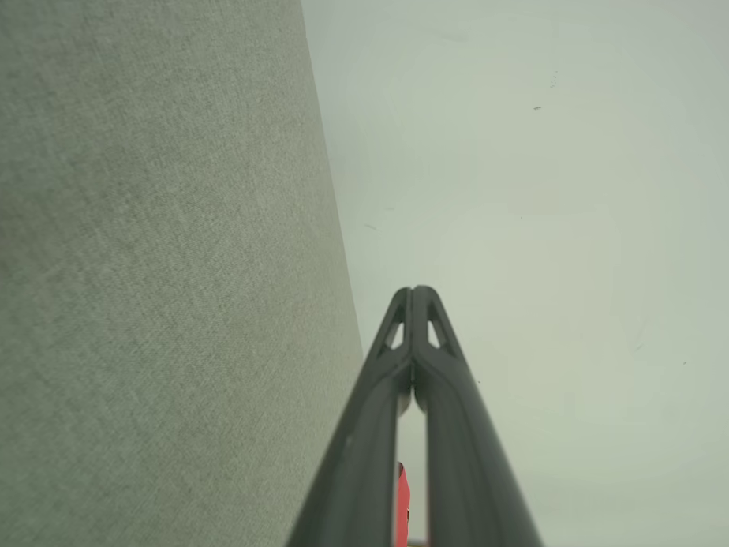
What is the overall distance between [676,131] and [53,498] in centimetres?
64.8

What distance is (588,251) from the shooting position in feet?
1.752

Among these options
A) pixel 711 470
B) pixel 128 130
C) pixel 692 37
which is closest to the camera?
pixel 128 130

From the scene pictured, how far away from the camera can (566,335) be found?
59.5 centimetres

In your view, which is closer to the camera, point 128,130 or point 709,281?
point 128,130

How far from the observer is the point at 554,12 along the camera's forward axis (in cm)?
41.7

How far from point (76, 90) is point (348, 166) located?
1.366 feet

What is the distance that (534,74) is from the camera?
1.483ft

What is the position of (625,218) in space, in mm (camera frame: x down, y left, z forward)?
(-80, -372, 501)

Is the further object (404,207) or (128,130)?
(404,207)

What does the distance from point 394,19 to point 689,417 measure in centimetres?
81.2

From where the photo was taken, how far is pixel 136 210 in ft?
0.566

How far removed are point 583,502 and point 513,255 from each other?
61.5 cm

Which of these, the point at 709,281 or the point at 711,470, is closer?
the point at 709,281

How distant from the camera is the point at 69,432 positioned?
0.143 m

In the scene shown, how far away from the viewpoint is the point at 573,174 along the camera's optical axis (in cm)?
49.4

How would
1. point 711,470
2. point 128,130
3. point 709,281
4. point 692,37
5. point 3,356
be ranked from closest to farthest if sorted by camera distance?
point 3,356, point 128,130, point 692,37, point 709,281, point 711,470

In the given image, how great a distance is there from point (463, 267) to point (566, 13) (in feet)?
1.148

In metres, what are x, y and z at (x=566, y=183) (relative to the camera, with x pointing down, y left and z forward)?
(-0.127, -0.282, 0.502)

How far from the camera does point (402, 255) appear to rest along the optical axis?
60.5cm

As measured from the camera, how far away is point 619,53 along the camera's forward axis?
1.375 ft

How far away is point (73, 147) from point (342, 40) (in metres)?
0.405

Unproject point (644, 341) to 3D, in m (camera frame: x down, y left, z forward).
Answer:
(0.112, -0.463, 0.569)
